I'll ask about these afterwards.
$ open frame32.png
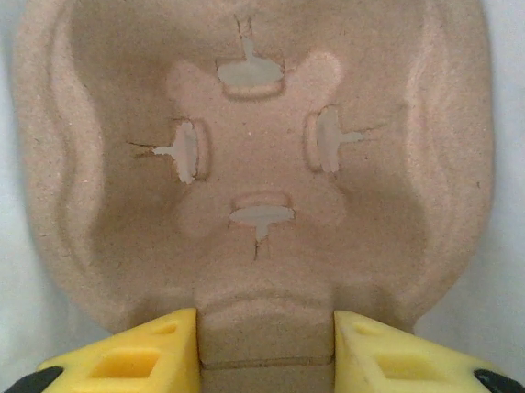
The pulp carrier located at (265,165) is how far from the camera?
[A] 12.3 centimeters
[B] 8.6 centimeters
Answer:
[A]
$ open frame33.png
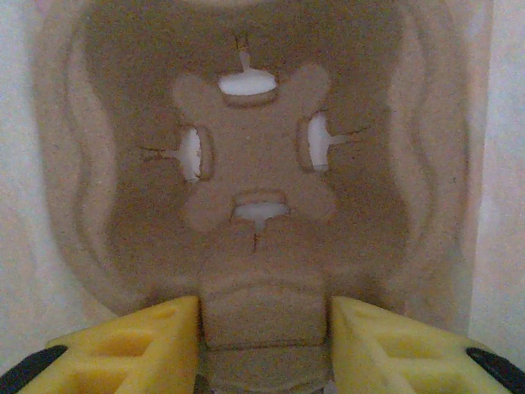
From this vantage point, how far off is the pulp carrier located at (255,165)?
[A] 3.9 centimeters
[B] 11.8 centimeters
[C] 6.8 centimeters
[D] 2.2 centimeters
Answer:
[B]
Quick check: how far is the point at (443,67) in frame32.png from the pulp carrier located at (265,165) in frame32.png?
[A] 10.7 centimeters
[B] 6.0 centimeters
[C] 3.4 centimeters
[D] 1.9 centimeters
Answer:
[B]
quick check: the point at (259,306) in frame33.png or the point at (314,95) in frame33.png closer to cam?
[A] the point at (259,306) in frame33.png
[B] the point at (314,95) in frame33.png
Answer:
[A]
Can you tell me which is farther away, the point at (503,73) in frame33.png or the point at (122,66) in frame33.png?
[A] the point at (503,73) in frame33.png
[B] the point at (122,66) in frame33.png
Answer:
[A]
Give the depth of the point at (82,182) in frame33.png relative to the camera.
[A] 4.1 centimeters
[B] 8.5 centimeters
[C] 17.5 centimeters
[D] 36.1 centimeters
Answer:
[B]
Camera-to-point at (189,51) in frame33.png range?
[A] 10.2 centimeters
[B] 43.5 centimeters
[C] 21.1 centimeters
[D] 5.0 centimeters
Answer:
[A]
